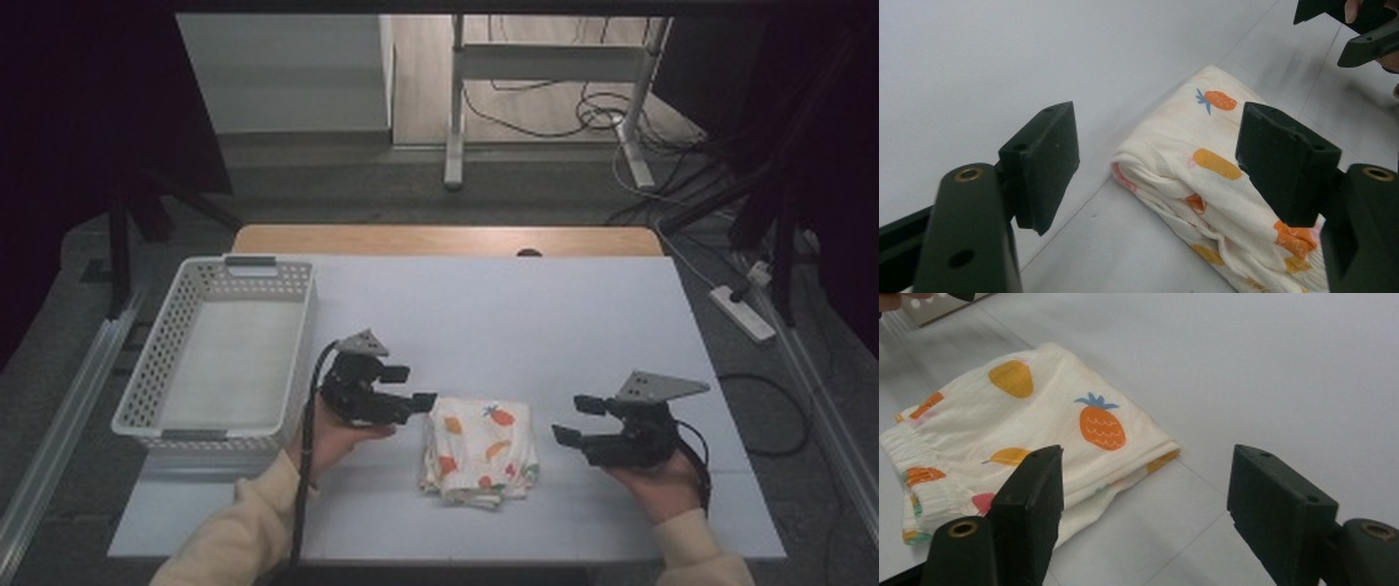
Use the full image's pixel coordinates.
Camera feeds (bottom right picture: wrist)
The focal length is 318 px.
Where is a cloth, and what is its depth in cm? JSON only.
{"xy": [1028, 421], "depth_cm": 20.1}
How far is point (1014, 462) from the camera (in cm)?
18.0
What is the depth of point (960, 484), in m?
0.167
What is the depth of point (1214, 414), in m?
0.205
